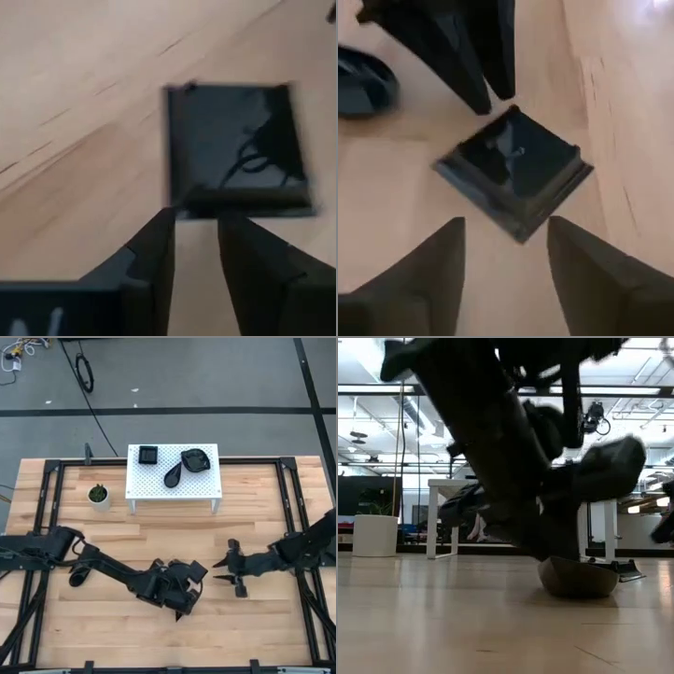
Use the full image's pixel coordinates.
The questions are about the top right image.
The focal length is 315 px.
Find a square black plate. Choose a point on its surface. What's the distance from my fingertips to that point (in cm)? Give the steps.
Where the fingertips would meet: at (511, 230), depth ~ 10.9 cm
Square black plate: at (514, 169), depth ~ 15.8 cm
Ahead = object depth - fingertip depth = 15.8 - 10.9 = 4.9 cm
Right of the fingertips ~ 0.6 cm
Down from the fingertips ~ -2.2 cm
Distance = sqrt(ahead**2 + right**2 + down**2) = sqrt(4.9**2 + 0.6**2 + (-2.2)**2) = 5.4 cm
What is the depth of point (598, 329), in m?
0.07
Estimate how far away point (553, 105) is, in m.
0.20
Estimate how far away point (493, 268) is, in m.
0.14
